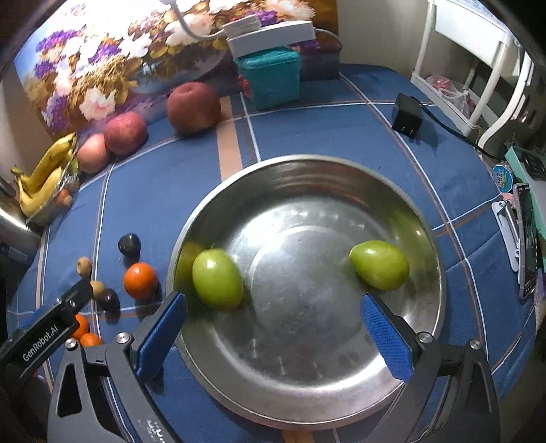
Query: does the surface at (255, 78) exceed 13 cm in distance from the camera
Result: yep
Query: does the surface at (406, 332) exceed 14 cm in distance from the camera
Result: nope
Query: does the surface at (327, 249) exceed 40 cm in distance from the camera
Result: nope
